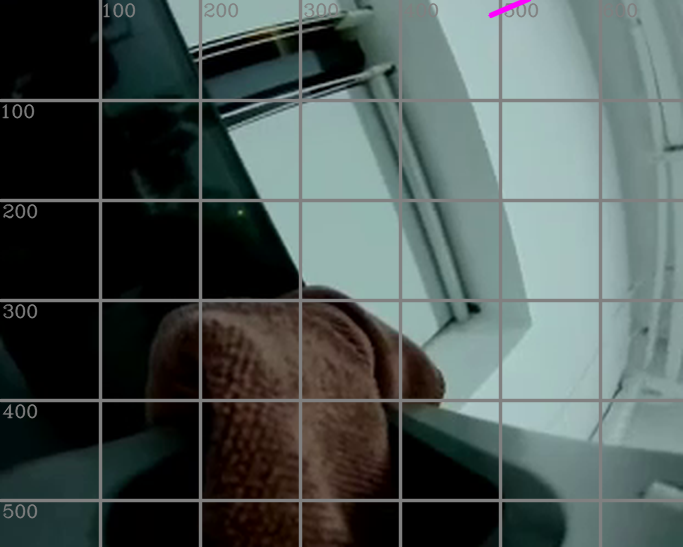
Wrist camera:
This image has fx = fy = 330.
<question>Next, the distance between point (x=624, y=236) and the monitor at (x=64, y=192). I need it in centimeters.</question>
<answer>164.8</answer>
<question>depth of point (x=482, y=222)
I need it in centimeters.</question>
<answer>80.0</answer>
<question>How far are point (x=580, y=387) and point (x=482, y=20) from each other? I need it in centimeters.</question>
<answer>122.2</answer>
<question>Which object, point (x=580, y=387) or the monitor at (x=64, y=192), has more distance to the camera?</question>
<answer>point (x=580, y=387)</answer>
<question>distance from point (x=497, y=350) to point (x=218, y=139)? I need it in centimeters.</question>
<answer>80.0</answer>
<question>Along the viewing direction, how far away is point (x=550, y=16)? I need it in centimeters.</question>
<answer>74.6</answer>
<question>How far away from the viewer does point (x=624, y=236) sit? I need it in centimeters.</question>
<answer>112.6</answer>
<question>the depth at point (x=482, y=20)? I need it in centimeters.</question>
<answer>59.0</answer>
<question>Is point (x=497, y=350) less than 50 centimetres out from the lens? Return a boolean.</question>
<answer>false</answer>
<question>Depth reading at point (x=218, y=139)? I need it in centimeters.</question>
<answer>16.1</answer>
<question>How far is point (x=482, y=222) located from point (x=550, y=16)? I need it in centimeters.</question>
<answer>71.7</answer>
